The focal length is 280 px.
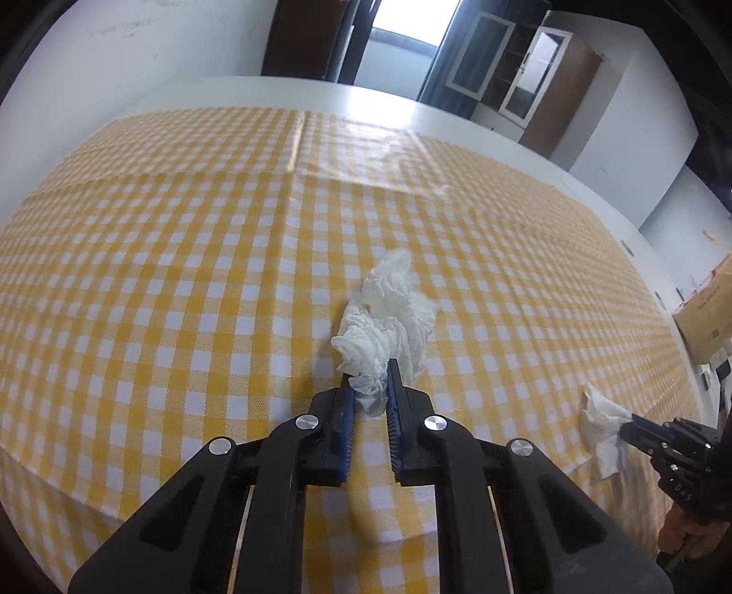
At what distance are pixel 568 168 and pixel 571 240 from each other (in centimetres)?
229.5

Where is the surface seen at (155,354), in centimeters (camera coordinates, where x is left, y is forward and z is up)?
(11.1, 11.6, -2.6)

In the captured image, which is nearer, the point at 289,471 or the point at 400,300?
the point at 289,471

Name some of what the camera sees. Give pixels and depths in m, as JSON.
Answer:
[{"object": "crumpled tissue", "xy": [386, 320], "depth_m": 0.138}]

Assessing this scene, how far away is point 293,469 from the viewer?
0.061m

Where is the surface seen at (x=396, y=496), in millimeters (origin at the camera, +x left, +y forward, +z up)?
(-13, 108, -89)

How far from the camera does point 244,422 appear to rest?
112 millimetres

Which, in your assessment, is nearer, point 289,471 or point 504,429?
point 289,471

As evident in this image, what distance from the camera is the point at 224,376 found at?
0.122 metres

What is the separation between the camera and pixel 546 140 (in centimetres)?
183.4

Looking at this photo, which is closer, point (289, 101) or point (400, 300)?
point (400, 300)

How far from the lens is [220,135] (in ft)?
0.889

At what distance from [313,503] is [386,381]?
64mm

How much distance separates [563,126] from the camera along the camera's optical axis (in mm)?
1702

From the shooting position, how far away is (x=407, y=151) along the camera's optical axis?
1.137ft

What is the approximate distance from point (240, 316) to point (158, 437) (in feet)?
0.261

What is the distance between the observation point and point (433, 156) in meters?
0.358

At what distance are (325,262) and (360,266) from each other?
23 millimetres
